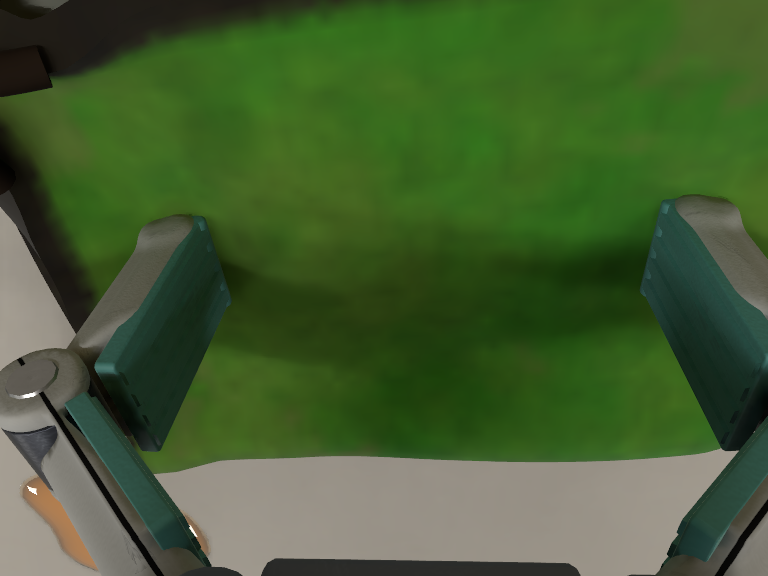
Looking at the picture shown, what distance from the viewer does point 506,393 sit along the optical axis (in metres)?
0.15

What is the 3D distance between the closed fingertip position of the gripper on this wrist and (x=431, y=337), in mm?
22

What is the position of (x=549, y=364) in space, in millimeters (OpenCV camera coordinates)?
(39, 18, 144)

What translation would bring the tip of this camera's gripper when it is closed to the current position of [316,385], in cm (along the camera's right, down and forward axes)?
(-2.7, 3.4, 2.0)

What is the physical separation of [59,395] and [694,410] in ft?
0.44

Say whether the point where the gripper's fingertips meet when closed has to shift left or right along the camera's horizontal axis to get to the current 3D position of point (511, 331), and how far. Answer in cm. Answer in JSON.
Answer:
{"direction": "right", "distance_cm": 2.0}

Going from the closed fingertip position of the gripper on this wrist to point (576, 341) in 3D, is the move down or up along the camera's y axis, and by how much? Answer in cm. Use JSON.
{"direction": "down", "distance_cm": 2.1}

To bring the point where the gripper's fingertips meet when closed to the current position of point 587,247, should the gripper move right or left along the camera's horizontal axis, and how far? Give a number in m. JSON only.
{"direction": "right", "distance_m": 0.032}

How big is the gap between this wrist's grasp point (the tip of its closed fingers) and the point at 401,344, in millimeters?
25

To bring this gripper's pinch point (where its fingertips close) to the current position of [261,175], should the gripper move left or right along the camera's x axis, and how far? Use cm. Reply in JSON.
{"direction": "left", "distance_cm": 3.3}

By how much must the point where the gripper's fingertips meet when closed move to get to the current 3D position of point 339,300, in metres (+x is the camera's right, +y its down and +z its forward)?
(-0.020, 0.012, 0.002)

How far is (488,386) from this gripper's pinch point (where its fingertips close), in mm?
39

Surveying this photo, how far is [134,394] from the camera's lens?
0.341 ft

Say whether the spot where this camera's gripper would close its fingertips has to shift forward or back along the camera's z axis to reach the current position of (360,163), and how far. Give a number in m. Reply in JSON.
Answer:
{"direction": "back", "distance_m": 0.020}

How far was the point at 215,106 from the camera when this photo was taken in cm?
10.9

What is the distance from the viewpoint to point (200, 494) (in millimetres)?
230

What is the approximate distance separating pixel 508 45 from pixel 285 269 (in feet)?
0.21

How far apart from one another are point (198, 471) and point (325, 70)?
0.17 m

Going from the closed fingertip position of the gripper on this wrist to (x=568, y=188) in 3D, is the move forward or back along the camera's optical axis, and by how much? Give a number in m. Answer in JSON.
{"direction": "back", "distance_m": 0.019}

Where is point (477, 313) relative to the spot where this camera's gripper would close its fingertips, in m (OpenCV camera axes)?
(0.011, 0.015, 0.003)
